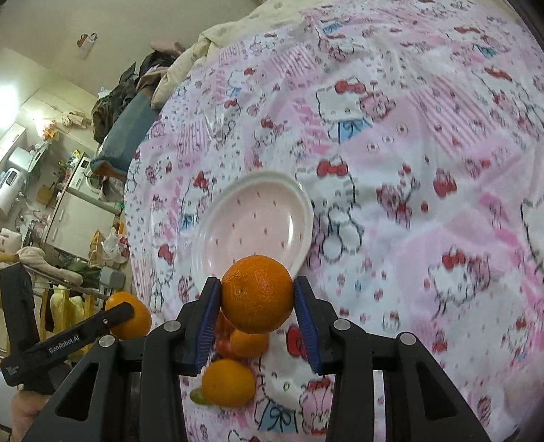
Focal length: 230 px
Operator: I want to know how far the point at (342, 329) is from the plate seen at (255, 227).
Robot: ~10.0 in
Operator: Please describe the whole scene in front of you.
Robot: Your black gripper fingers hold an orange fruit over a table covered in a white and pink cloth with a colourful cartoon-like print. A pale, empty round plate sits on the cloth, and more round orange fruit lies beneath your gripper. To the left, past the table edge, is a cluttered area where another black gripper is near an orange object, with dark fabric items further back.
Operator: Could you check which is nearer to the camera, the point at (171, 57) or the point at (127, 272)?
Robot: the point at (171, 57)
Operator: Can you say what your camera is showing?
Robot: Your black gripper is holding an orange, round fruit above a table with a patterned cloth, near an empty pale plate and more fruit.
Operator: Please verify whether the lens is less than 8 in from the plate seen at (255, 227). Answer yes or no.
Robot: no
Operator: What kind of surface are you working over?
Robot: A table covered with a patterned cloth.
